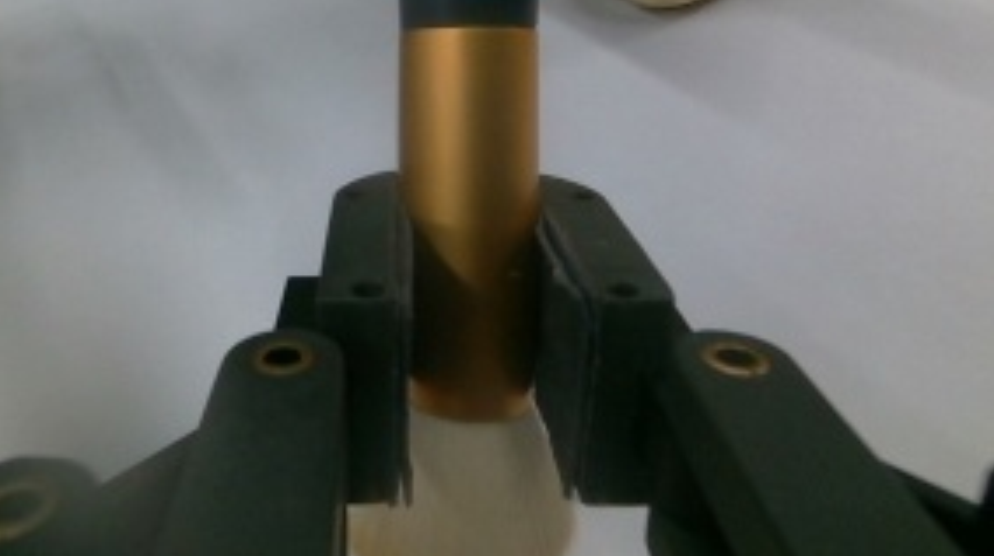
the gold ferrule at 470,64 longest visible dimension (m)	0.04
the gold ferrule at 470,64 depth value (m)	0.07
the makeup brush at 453,550 depth value (m)	0.08
